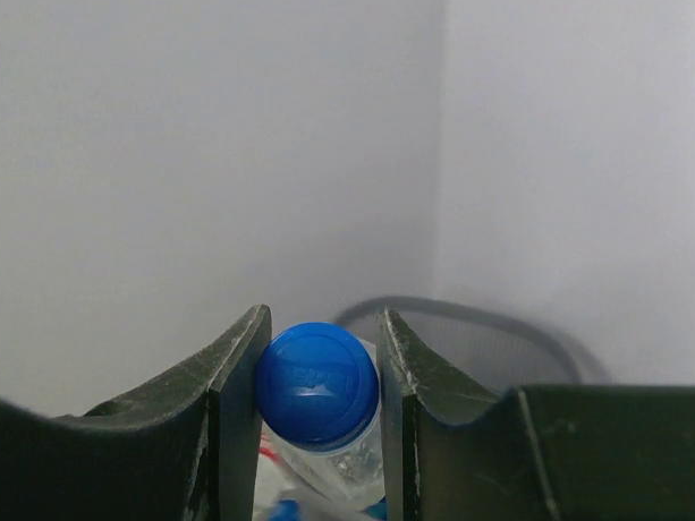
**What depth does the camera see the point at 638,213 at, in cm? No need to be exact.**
The depth is 40 cm.

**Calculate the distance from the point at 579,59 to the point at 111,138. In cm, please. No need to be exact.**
Around 44 cm.

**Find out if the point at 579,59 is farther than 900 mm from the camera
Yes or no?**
No

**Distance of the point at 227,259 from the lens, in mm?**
Approximately 596 mm.

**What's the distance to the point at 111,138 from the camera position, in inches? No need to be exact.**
Looks like 19 in.

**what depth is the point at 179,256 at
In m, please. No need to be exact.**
0.57 m from the camera.

